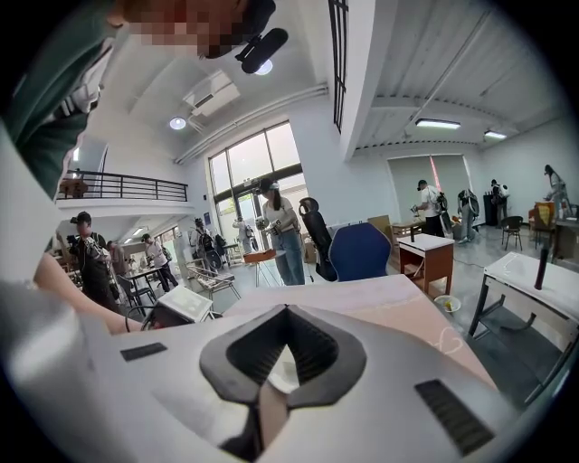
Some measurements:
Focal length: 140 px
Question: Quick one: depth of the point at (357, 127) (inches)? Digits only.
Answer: 68.7

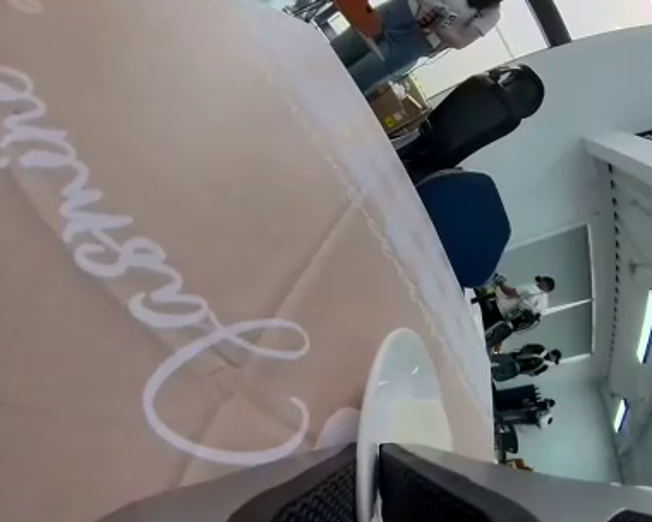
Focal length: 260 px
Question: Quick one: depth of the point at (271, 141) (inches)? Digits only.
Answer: 5.6

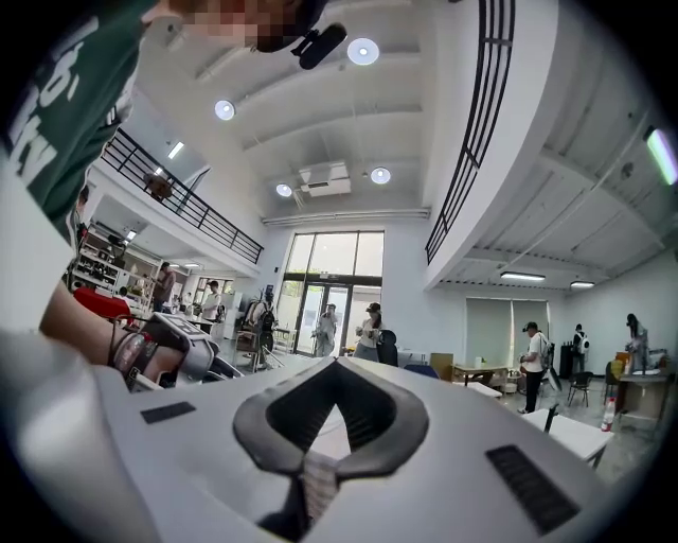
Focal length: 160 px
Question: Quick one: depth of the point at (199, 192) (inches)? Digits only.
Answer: 132.2

